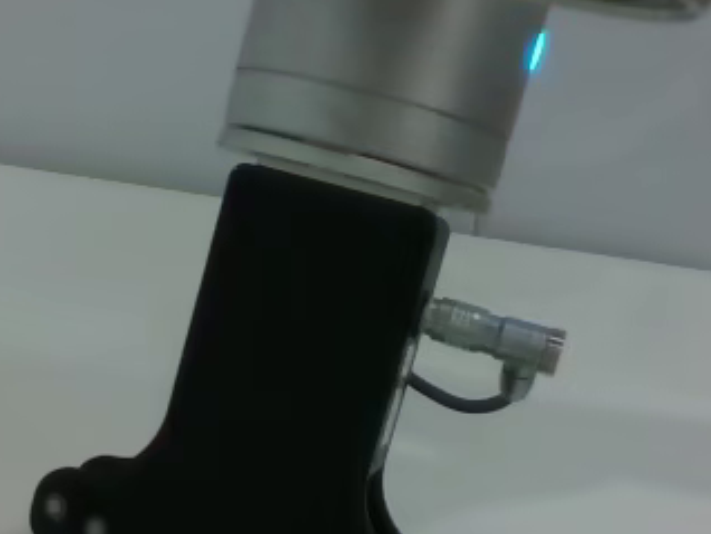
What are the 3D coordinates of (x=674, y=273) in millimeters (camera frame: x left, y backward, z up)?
(-192, -863, -5)

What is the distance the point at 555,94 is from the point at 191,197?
0.776 feet

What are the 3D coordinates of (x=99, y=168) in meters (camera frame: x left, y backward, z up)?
(0.173, -0.918, 0.068)

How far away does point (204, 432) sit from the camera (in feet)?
0.88

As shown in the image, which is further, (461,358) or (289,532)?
(461,358)

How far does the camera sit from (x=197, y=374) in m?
0.27

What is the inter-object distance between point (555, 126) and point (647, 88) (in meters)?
0.06

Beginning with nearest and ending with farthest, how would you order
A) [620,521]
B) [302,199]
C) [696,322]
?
[302,199] → [620,521] → [696,322]

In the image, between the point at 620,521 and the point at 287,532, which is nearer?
the point at 287,532

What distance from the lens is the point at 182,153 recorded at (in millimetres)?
907

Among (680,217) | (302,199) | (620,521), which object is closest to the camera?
(302,199)

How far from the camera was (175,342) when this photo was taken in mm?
634

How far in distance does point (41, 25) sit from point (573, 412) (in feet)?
1.54

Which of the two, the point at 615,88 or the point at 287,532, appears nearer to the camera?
the point at 287,532

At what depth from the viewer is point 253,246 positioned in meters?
0.27

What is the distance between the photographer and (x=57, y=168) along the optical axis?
3.029 ft

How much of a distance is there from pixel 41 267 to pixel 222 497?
47.0cm

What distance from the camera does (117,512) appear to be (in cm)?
27.3

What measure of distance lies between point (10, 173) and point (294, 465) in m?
0.67

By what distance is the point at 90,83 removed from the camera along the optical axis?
0.90 metres

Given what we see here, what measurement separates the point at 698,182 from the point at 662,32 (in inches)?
3.66

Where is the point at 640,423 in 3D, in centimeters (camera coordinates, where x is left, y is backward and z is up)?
(-12.5, -62.1, -7.0)

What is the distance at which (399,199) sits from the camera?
0.26m
